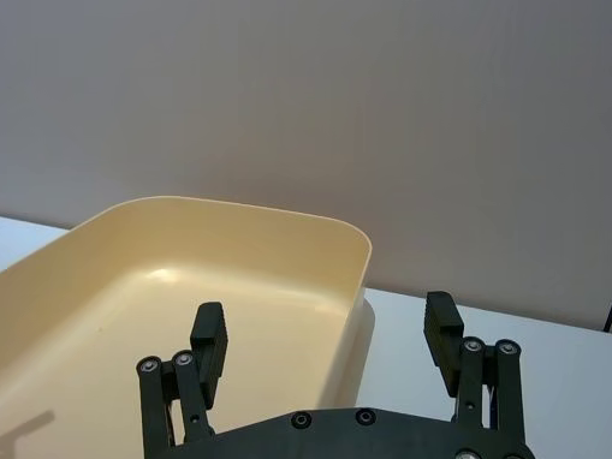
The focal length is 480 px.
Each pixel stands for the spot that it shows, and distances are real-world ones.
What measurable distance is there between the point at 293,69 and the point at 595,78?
22.3 centimetres

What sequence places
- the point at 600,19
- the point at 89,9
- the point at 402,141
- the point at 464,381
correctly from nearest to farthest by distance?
the point at 464,381 < the point at 600,19 < the point at 402,141 < the point at 89,9

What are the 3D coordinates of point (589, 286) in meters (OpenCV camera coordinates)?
(0.241, 0.049, 0.397)

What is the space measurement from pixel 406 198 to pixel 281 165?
0.384ft

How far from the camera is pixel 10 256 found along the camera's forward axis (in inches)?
19.90

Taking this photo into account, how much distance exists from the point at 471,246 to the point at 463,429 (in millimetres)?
324

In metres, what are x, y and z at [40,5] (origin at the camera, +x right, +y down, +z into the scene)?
(-0.246, -0.208, 0.431)

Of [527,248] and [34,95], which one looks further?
[34,95]

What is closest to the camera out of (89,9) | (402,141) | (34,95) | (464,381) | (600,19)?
(464,381)

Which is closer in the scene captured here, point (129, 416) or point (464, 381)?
point (464, 381)

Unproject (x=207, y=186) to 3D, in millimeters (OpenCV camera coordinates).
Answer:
(-98, -43, 473)

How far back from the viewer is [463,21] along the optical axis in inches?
12.94

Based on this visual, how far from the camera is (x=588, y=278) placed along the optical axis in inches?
15.50

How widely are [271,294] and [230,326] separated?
5.2 cm

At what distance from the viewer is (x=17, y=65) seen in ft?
1.553

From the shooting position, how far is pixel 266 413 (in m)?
0.331

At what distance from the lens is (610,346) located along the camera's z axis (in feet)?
1.256

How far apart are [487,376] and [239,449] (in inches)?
3.24

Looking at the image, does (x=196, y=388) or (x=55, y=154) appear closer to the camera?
(x=196, y=388)

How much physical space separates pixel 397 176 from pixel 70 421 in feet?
1.002

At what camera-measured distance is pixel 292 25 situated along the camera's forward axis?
14.49 inches

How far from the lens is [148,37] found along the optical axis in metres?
0.413

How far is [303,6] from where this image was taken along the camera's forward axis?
0.359 meters
